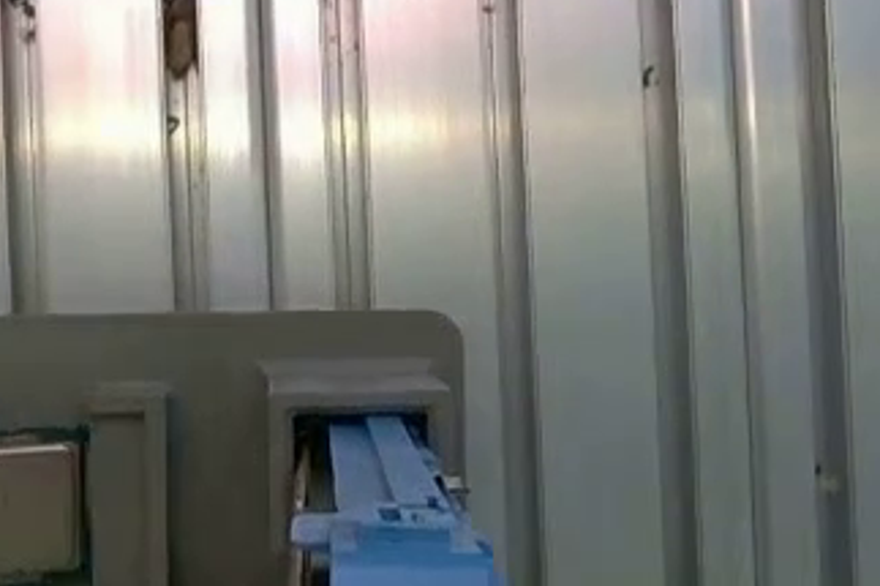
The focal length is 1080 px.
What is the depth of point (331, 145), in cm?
27.1
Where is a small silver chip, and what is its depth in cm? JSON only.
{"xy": [6, 502], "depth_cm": 24.4}
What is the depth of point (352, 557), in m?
0.13
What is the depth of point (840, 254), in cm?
27.4
